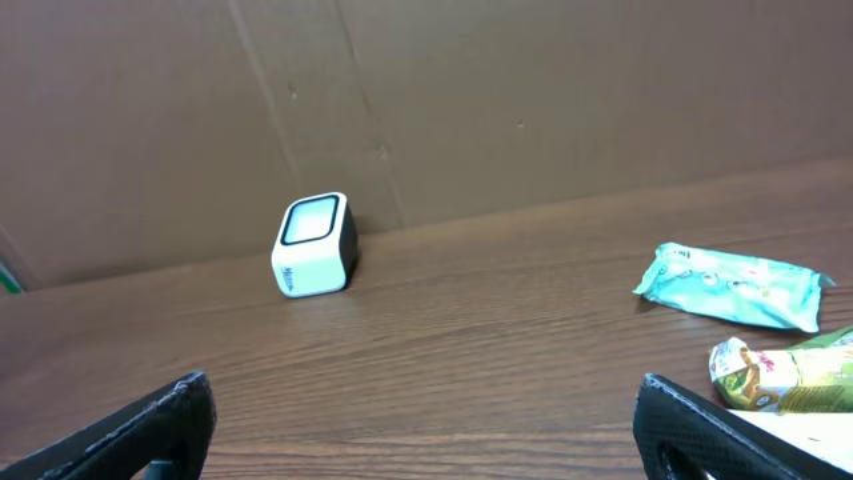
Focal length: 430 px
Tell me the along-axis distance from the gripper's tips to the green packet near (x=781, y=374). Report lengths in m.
0.115 m

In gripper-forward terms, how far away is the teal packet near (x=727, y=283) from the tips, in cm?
21.6 cm

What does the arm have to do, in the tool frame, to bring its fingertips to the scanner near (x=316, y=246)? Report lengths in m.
Left by 0.129 m, then down by 0.151 m, then forward by 0.393 m

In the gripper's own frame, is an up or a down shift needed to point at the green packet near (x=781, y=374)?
Down

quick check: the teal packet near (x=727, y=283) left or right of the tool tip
Right

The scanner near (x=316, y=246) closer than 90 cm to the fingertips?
Yep

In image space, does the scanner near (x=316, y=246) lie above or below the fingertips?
Above

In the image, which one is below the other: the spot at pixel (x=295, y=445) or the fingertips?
The spot at pixel (x=295, y=445)

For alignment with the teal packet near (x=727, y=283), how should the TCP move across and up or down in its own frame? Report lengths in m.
Right by 0.233 m, then down by 0.097 m

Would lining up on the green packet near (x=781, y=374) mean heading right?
Yep

